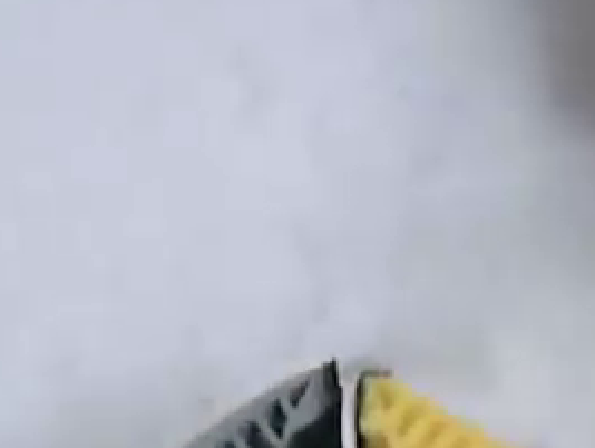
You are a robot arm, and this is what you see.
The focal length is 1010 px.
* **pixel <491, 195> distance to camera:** 8 in
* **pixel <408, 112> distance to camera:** 9 in
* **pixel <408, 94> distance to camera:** 9 in
